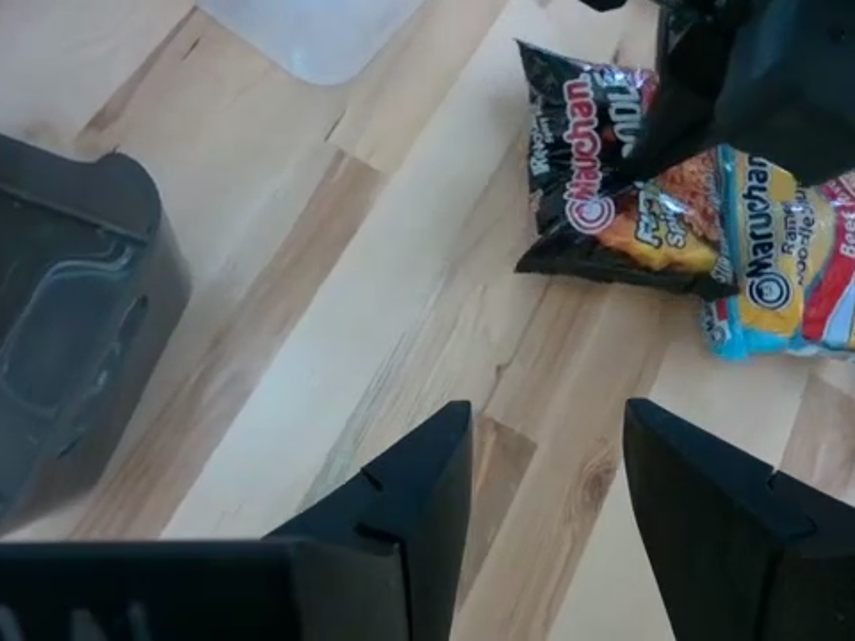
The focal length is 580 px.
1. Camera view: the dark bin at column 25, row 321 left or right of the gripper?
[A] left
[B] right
A
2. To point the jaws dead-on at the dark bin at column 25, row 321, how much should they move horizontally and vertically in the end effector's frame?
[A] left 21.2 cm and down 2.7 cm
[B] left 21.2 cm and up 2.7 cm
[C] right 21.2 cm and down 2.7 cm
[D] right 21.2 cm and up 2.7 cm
A
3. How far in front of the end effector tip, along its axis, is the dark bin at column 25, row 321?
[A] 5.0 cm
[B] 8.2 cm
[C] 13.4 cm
C
